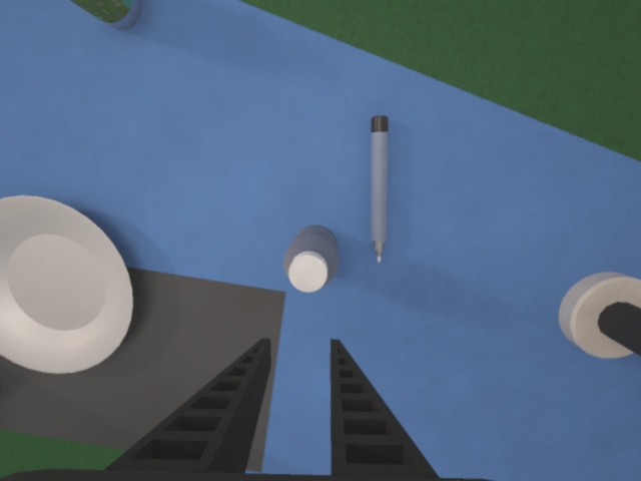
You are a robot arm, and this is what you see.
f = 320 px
The estimated depth of the surface at (x=636, y=50) from the camera is 1.103 m.
The bottle at (x=311, y=259) has a depth from the camera of 0.245 m.
Along the camera's viewing axis, the surface at (x=342, y=132) is 0.319 m out.
In the real scene, the plate at (x=58, y=288) and the bottle at (x=311, y=259) are separated by 0.317 m, point to point.
The range from the camera to the plate at (x=58, y=288) is 0.362 m.
The marker at (x=379, y=182) lies at roughly 0.312 m from the camera.
The distance from the camera to the surface at (x=17, y=162) is 0.340 m.
Along the camera's viewing axis, the surface at (x=61, y=6) is 0.307 m out.
